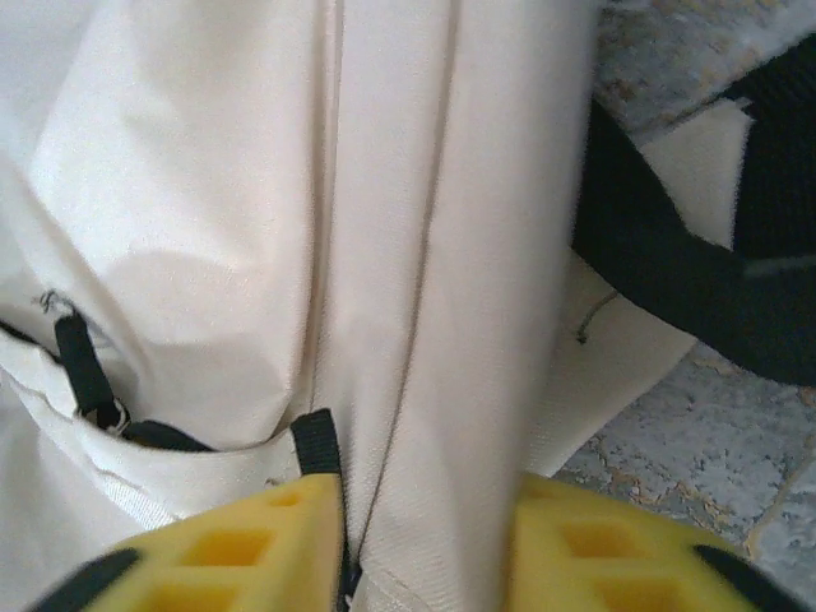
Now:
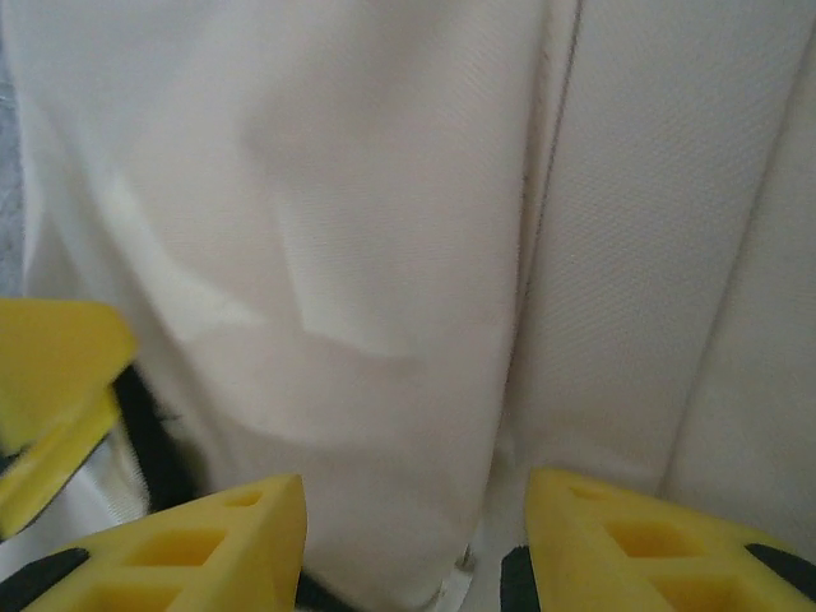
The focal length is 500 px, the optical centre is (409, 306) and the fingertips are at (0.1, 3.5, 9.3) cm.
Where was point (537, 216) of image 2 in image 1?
[327, 152]
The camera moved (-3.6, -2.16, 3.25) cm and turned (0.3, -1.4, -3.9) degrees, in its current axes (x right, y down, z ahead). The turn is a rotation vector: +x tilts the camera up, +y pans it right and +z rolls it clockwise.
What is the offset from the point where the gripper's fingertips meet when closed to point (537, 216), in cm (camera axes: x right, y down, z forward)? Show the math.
Match in image 1: (327, 152)
Lens distortion: small
Without the rotation = (327, 152) rotated by (-0.3, 1.4, 3.9) degrees = (350, 151)
Shift in x = 350 - 537 = -187 px
Pixels from centre = 350 - 409 = -59 px
Depth = (focal length * move right - pixels from centre * move ahead) / shift = (500 * (-3.6) - (-59) * 3.25) / (-187) = (-1800 - (-191.75)) / (-187) = -1608.25 / (-187) = 8.6 cm
Right of the camera = (x - centre x) * depth / focal length = (537 - 409) * 8.6 / 500 = 2.2 cm
Down from the camera = (y - centre y) * depth / focal length = (216 - 306) * 8.6 / 500 = -1.5 cm
Offset = (right, down, depth) - fingertips = (2.2, -1.5, 8.6) - (0.1, 3.5, 9.3) = (2.1, -5.0, -0.7) cm
Is that point where the fingertips would close? no
